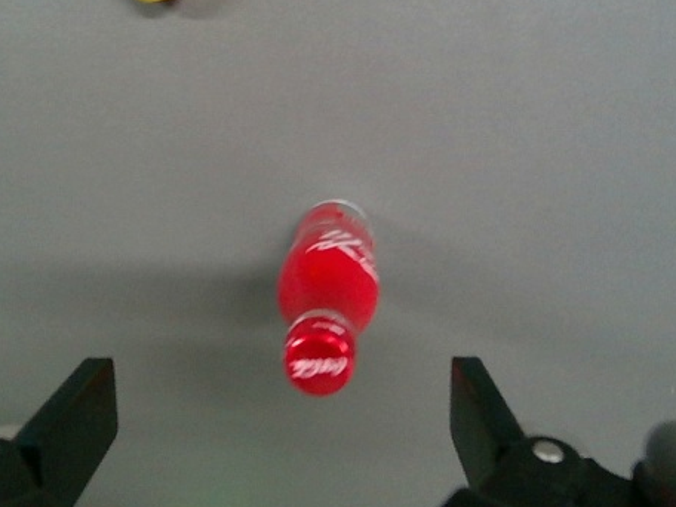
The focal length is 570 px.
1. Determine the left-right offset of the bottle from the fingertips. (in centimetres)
1.6 cm right
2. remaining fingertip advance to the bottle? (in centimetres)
Around 9.8 cm
